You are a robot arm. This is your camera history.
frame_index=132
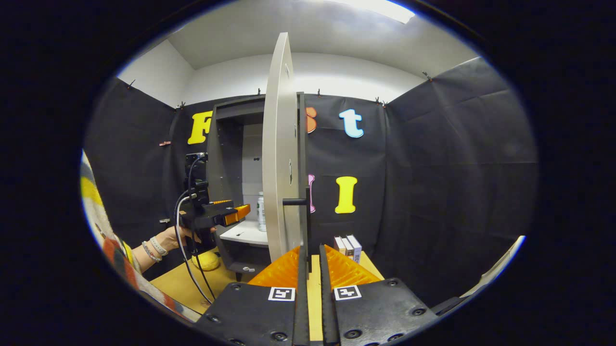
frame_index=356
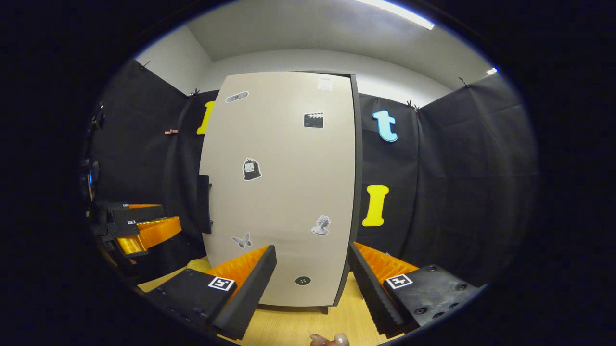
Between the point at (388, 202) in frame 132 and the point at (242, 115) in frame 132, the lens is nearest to the point at (242, 115) in frame 132.
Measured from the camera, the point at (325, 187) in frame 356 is 0.324 meters away.
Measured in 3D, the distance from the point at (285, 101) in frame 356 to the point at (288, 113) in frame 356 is 0.042 meters.
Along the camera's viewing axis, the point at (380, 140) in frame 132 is 1.112 meters out.
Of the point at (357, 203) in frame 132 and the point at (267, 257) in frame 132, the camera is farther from the point at (357, 203) in frame 132.
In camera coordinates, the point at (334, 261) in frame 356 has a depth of 0.313 meters.
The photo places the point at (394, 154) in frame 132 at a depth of 1.058 meters.
